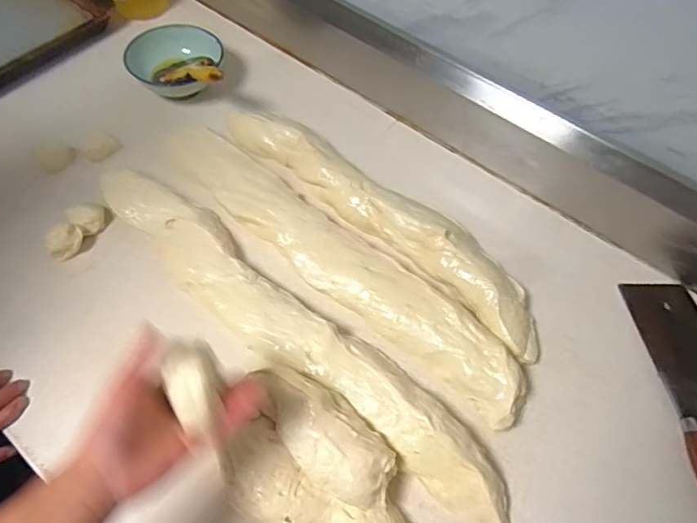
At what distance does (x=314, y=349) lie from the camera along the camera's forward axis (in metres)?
0.609

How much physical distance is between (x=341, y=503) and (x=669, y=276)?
565mm

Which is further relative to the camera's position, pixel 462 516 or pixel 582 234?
pixel 582 234

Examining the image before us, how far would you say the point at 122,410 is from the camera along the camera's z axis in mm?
381

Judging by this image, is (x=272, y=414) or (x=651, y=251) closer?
(x=272, y=414)

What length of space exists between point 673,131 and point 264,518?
66.2cm

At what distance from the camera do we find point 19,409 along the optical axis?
0.571 m

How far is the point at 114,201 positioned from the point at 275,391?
0.376 metres

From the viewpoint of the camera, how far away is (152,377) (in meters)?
0.410

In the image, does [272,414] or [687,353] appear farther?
[687,353]

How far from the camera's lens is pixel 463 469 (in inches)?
21.96

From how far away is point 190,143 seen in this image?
0.775 meters

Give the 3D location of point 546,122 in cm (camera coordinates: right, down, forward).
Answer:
(27.4, -19.4, 74.0)

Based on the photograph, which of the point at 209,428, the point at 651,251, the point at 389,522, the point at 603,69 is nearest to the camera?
the point at 209,428

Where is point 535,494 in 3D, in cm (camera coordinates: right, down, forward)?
(20.7, 26.0, 59.1)

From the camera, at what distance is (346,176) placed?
2.462 ft

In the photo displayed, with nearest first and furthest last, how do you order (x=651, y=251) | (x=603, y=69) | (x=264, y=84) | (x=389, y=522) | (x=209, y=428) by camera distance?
1. (x=209, y=428)
2. (x=389, y=522)
3. (x=603, y=69)
4. (x=651, y=251)
5. (x=264, y=84)

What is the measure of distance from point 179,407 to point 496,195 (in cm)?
60.4

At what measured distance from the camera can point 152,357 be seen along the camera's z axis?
1.353 feet

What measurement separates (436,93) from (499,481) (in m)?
0.582

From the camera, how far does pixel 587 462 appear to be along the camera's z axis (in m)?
0.613

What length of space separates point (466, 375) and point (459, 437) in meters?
0.082

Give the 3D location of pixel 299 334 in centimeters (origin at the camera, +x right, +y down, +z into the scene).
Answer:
(-6.1, 8.8, 61.6)
